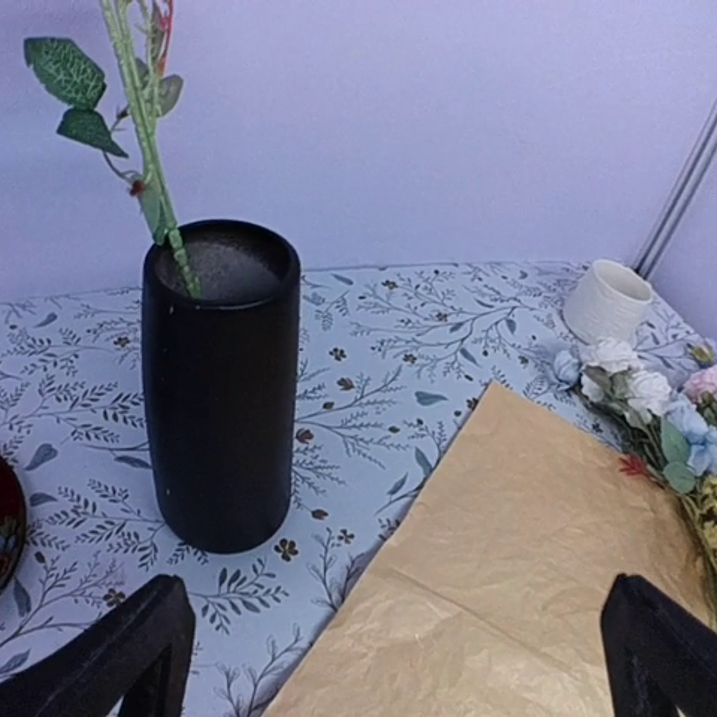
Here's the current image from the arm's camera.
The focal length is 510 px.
Relative to the TCP, is the green stem at (117,23) off to the right? no
After going 6 centimeters forward, am I still short of the green stem at (117,23)? yes
Seen from my wrist camera, is the green stem at (117,23) above or below my line, and how far? No need to be exact. up by 14 centimeters
